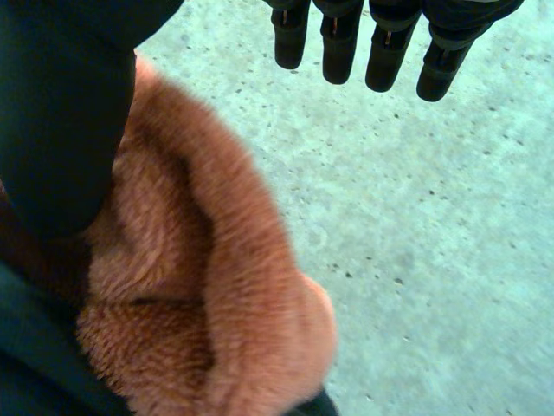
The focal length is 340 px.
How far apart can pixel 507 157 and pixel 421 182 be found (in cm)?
13.9

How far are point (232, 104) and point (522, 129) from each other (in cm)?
45.8

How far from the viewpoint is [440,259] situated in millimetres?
500

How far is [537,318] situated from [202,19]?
70.3cm

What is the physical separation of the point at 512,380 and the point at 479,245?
18.8cm

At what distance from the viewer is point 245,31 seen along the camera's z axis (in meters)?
0.58

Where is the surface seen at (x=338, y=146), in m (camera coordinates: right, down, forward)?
(0.102, -0.092, 0.538)

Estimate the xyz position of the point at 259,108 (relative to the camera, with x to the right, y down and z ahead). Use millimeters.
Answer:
(-24, -157, 557)

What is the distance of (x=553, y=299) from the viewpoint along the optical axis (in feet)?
1.58

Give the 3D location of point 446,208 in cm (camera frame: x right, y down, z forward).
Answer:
(26.0, 0.5, 51.2)

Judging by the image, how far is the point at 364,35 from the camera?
567 mm

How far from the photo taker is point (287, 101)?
1.823ft

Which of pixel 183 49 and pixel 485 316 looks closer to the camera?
pixel 485 316

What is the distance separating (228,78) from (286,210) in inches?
9.53

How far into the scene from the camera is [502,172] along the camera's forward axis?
0.52 m

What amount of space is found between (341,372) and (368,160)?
0.32 metres

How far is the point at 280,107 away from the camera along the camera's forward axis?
0.56 meters

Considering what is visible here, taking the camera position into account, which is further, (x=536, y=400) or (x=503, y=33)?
(x=503, y=33)

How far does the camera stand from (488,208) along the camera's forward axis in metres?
0.51

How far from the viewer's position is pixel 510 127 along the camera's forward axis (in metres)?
0.53
